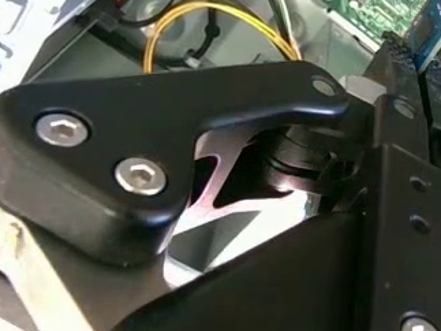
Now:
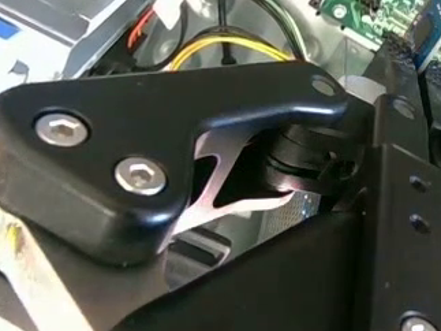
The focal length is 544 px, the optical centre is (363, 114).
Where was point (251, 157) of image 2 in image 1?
on the gripper
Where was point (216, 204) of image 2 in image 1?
on the gripper
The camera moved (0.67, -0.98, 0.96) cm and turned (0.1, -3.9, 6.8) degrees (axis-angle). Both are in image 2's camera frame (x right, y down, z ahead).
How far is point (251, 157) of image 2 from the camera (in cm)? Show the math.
Same point in image 1: it moves with the camera, so can't triangulate
Depth by eye ≈ 11.0 cm
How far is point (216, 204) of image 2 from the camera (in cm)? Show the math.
Same point in image 1: it moves with the camera, so can't triangulate
Depth by eye ≈ 10.1 cm
